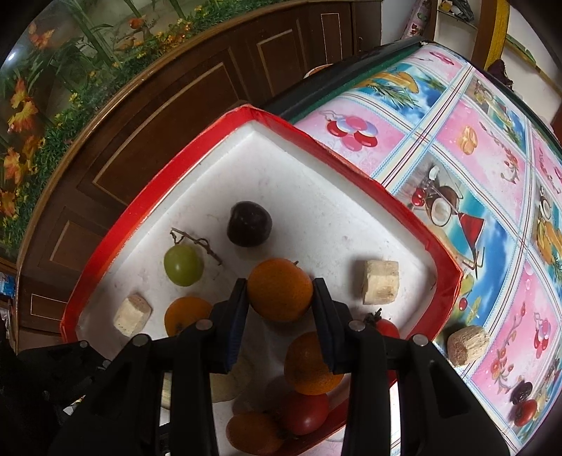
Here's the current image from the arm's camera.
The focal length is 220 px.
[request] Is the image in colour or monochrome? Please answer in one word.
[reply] Colour
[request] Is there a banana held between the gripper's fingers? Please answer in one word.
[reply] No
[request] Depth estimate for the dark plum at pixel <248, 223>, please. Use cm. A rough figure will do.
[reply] The depth is 12 centimeters.
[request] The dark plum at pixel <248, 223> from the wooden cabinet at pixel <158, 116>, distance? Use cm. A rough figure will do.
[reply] The distance is about 75 centimeters.
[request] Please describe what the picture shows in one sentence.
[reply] A black gripper is positioned around a round orange item in a white container with a red rim, which holds several other small fruit-like items and pale blocks and rests on a surface covered with a colourful fruit-and-drink print.
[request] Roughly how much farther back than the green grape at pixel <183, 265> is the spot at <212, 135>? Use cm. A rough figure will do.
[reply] Around 3 centimeters, I think.
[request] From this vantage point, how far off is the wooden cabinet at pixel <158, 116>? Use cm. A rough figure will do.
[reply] About 60 centimeters.
